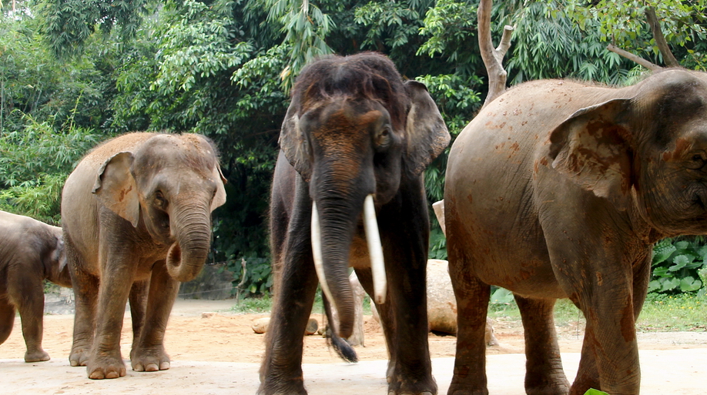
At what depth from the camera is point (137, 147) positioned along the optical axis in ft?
20.8

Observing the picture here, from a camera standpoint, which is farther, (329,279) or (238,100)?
(238,100)

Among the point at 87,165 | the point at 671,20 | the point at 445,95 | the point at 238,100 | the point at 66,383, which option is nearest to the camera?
the point at 66,383

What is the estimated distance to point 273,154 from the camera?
60.7 ft

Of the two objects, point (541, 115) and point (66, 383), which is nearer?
point (541, 115)

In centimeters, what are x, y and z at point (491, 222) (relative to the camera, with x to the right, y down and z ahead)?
(72, 13, 431)

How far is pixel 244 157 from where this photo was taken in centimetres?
1790

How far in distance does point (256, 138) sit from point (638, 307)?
1517 centimetres

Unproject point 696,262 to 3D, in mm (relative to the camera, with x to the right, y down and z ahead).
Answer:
(5903, 1120, 13924)

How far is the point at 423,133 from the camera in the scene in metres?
5.02

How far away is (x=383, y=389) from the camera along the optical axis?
569 centimetres

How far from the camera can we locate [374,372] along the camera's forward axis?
6.67 metres

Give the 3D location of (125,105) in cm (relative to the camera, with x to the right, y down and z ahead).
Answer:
(-556, -226, 2082)

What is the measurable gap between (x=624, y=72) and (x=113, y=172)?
991 cm

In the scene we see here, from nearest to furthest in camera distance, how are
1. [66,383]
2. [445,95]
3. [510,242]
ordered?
1. [510,242]
2. [66,383]
3. [445,95]

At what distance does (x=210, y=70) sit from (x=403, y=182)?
39.8ft

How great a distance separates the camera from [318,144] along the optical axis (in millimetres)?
4511

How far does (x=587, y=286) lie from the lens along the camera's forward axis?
3.51 metres

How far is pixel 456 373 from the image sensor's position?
4815 millimetres

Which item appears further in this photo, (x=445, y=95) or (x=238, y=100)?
(x=238, y=100)

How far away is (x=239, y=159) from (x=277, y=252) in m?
12.1

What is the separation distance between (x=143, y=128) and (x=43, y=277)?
45.3 ft

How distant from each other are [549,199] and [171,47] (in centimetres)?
1443
